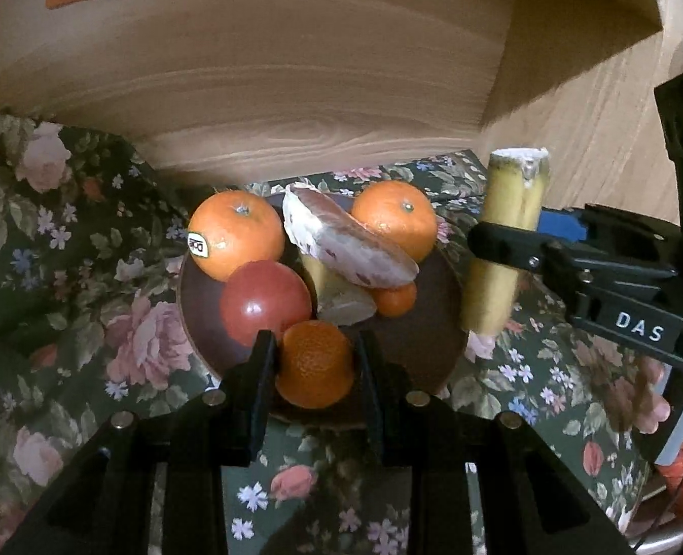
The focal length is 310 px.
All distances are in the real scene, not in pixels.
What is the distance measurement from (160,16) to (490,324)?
1.045 feet

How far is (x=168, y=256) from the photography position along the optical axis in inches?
8.43

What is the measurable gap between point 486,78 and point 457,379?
402mm

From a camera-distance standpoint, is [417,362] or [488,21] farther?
[488,21]

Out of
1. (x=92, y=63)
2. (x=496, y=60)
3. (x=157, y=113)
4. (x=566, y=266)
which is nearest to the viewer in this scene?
(x=566, y=266)

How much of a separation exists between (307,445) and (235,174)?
24.8 centimetres

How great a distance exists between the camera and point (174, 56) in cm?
17.3

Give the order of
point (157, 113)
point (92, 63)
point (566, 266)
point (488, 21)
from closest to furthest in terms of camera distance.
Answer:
point (566, 266) → point (92, 63) → point (157, 113) → point (488, 21)

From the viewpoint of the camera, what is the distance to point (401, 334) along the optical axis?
0.662ft

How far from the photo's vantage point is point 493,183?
14.0cm

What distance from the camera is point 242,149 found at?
0.270 meters

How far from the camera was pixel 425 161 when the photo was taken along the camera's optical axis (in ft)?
1.270

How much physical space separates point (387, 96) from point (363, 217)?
0.636 ft

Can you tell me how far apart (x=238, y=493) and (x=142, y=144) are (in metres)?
0.270

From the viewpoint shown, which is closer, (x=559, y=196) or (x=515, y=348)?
(x=515, y=348)

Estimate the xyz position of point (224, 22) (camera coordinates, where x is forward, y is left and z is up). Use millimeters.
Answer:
(172, 89, 202)

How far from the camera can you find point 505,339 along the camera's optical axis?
0.221 metres

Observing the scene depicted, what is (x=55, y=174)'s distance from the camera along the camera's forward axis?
0.122 meters

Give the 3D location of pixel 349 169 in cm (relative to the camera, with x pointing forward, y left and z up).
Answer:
(34.2, -1.0, 12.3)

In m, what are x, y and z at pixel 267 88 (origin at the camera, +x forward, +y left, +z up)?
(0.238, 0.064, 0.170)

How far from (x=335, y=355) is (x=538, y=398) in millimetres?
172

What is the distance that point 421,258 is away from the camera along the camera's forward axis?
21.9 centimetres

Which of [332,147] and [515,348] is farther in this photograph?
[332,147]
